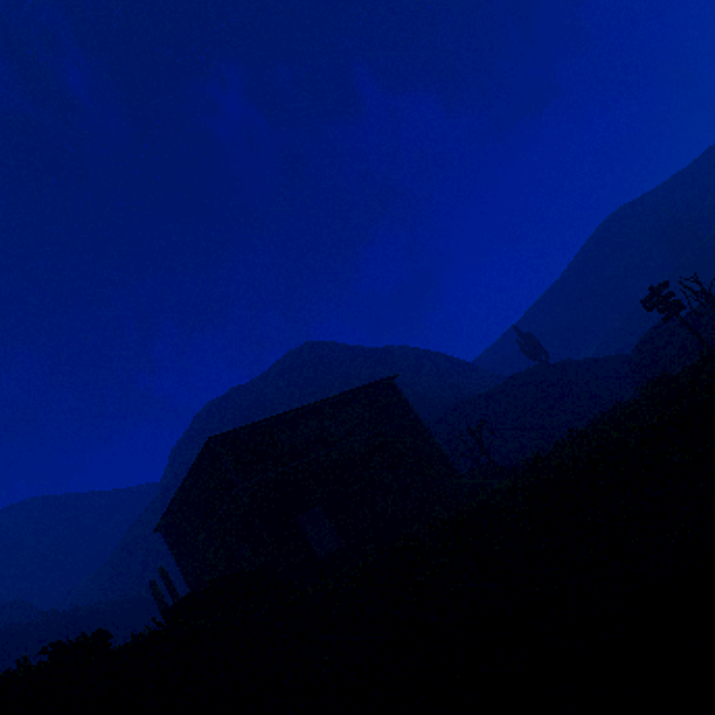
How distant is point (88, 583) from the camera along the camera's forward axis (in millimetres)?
72975

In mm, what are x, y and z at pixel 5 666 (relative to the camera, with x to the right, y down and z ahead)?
(-24268, 21235, 43645)

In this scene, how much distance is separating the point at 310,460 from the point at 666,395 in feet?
42.3

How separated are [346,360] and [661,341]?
40.9 m

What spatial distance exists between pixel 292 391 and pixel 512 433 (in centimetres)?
3238

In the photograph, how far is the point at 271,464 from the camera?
25.4 m

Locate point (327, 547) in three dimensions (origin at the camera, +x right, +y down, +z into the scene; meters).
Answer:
(-1.68, 9.68, 33.65)

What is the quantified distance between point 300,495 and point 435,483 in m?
6.59

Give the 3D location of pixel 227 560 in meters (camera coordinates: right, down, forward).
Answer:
(-5.24, 8.06, 25.95)

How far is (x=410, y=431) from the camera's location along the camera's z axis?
30.0m

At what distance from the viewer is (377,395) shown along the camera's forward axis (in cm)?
3042

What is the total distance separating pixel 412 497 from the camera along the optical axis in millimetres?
27745

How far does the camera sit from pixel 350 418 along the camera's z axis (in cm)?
2880

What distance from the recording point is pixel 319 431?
2752cm

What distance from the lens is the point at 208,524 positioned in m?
26.4

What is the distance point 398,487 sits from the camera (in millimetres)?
27644

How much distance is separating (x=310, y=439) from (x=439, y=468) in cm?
616
